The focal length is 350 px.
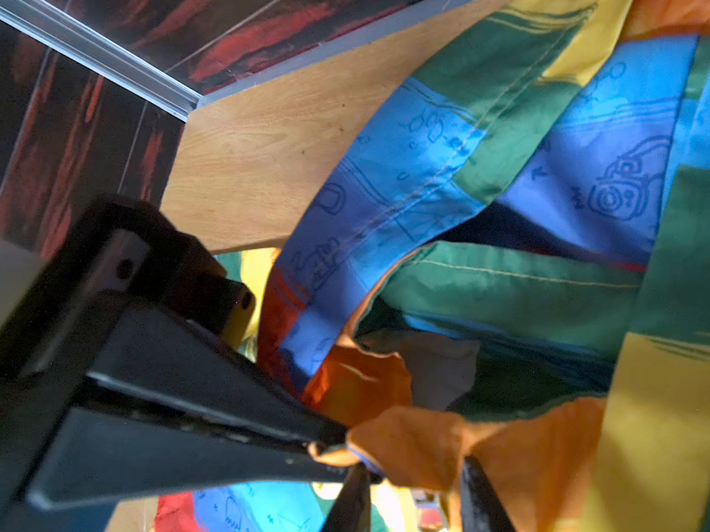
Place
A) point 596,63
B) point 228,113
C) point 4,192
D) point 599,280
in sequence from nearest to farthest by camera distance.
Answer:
point 599,280, point 596,63, point 228,113, point 4,192

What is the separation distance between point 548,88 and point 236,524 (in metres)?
0.31

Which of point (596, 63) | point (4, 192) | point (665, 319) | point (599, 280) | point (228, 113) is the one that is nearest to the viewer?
point (665, 319)

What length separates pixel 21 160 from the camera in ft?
1.67

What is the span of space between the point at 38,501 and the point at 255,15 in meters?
0.39

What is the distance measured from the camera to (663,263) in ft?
0.28

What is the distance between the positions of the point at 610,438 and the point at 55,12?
0.67m

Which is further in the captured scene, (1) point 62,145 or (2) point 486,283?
(1) point 62,145

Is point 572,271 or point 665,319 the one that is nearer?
point 665,319

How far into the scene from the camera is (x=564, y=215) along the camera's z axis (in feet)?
0.40

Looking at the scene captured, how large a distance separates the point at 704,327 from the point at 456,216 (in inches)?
3.25

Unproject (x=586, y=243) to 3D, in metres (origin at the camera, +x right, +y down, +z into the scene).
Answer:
(0.084, -0.008, 0.115)

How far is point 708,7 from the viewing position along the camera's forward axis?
109mm

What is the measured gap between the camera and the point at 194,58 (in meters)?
0.48

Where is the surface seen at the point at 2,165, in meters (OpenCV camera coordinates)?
(-0.432, -0.115, 0.499)

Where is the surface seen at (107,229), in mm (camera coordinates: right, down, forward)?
(-68, -9, 108)

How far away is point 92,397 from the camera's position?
0.09 meters

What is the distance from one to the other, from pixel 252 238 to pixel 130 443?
0.848ft

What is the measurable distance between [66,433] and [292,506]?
0.548ft

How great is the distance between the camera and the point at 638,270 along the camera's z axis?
3.98 inches

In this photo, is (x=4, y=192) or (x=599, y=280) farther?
(x=4, y=192)

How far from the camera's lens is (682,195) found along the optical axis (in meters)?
0.09

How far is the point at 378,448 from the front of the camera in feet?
0.28
